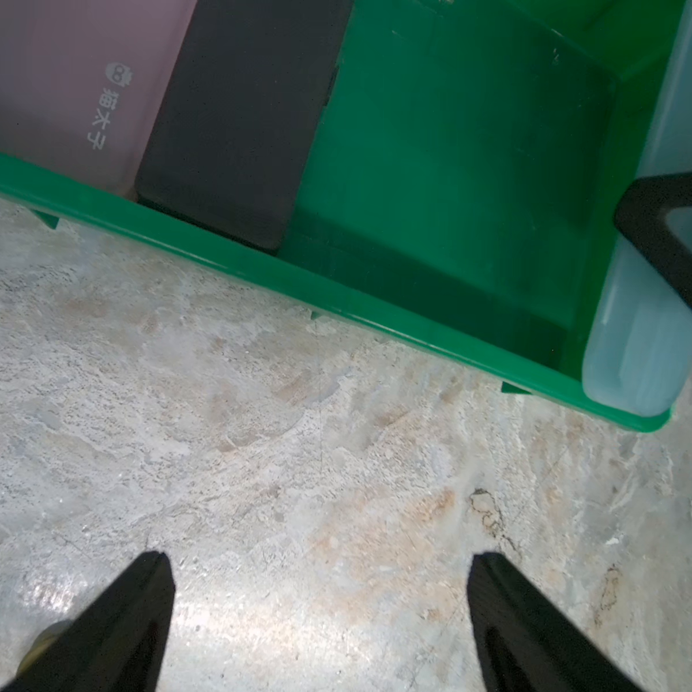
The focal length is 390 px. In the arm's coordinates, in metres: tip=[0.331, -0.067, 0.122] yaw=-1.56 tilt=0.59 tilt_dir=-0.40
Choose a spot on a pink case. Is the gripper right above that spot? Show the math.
Pink case: pixel (68, 66)
Spot straight below the gripper: (267, 466)
Gap right in the picture ≈ -0.089 m
Gap up in the picture ≈ 0.167 m
Picture right, in the arm's axes = (cos(yaw), sin(yaw)) = (cos(-1.56), sin(-1.56)) = (0.011, -1.000)
Picture up, in the arm's axes = (-sin(yaw), cos(yaw)) = (1.000, 0.011)
Move = gap right × picture right + gap up × picture up = -0.089 × (0.011, -1.000) + 0.167 × (1.000, 0.011) = (0.166, 0.091) m
Target = tip + move = (0.331, -0.067) + (0.166, 0.091) = (0.497, 0.024) m
Distance to move = √(0.166² + 0.091²) = 0.189 m
Lined up (within 0.02 m)? 0.189 ≥ 0.02, so no
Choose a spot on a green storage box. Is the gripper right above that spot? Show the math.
Green storage box: pixel (491, 109)
Spot straight below the gripper: (267, 466)
Gap right in the picture ≈ 0.137 m
Gap up in the picture ≈ 0.200 m
Picture right, in the arm's axes = (cos(yaw), sin(yaw)) = (cos(-1.56), sin(-1.56)) = (0.011, -1.000)
Picture up, in the arm's axes = (-sin(yaw), cos(yaw)) = (1.000, 0.011)
Move = gap right × picture right + gap up × picture up = 0.137 × (0.011, -1.000) + 0.200 × (1.000, 0.011) = (0.202, -0.135) m
Target = tip + move = (0.331, -0.067) + (0.202, -0.135) = (0.533, -0.202) m
Distance to move = √(0.202² + (-0.135)²) = 0.243 m
Lined up (within 0.02 m)? 0.243 ≥ 0.02, so no
